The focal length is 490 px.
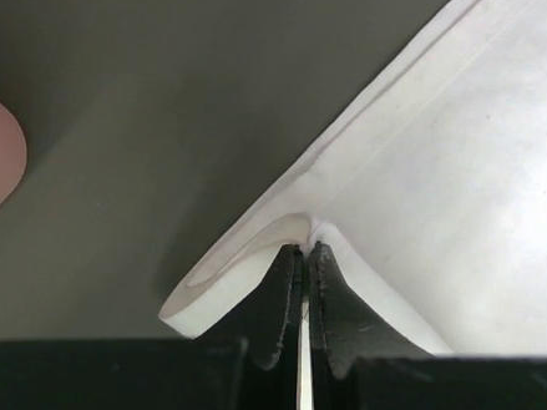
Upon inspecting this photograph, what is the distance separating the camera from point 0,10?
20.0cm

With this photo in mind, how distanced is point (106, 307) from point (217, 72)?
11.7cm

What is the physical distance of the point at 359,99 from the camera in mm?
230

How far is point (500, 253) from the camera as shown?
0.255 m

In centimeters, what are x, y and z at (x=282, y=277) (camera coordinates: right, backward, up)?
(0.2, -11.3, -1.7)

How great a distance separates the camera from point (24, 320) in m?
0.221

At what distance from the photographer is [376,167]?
0.236 m

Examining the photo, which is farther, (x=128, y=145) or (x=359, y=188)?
(x=359, y=188)

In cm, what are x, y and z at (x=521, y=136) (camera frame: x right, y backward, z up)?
(13.1, -24.7, 3.6)

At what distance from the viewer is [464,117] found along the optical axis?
240mm

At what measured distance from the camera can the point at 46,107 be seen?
0.684ft

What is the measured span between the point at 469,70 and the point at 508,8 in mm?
38

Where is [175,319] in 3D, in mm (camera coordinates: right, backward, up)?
(-45, -228, -53)

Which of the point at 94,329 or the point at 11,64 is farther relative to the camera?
the point at 94,329

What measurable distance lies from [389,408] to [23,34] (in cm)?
22.0

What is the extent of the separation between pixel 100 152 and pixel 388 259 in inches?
5.73

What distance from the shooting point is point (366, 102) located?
0.231 meters

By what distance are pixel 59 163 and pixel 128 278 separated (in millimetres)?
59

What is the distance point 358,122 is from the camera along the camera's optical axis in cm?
23.1
